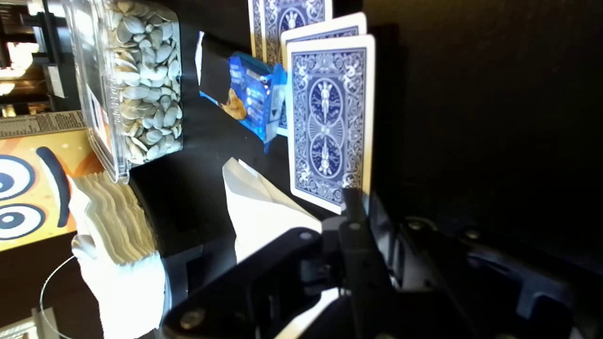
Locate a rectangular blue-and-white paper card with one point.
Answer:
x=325, y=127
